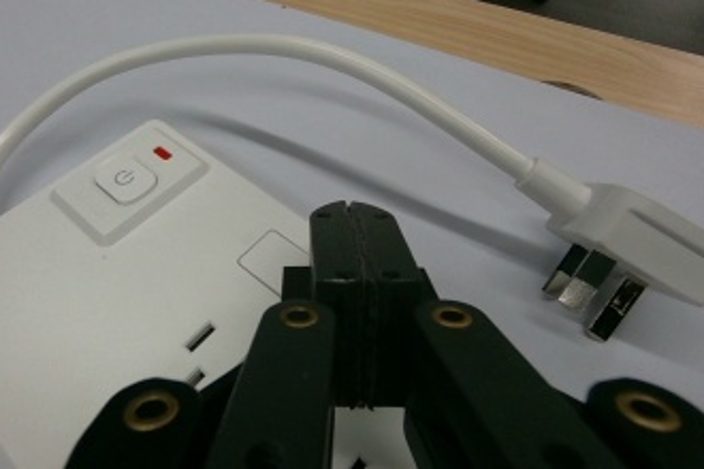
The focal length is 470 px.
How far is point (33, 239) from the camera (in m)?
0.123
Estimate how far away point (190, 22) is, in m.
0.233
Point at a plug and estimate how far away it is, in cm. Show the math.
Pixel: (628, 233)
Opposite edges: (579, 308), (642, 197)
Apparent span = √((642 - 579)² + (308 - 197)²) = 128 px
True span ≈ 3.4 cm
Distance = focal length × true span / apparent span = 470 × 3.4 / 128 = 12.5 cm
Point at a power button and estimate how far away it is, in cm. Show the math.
Pixel: (124, 178)
Opposite edges: (111, 194), (137, 163)
Apparent span = √((137 - 111)² + (194 - 163)²) = 40 px
True span ≈ 1.2 cm
Distance = focal length × true span / apparent span = 470 × 1.2 / 40 = 14.1 cm
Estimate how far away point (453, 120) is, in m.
0.130
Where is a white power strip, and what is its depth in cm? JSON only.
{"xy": [69, 305], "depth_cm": 11.1}
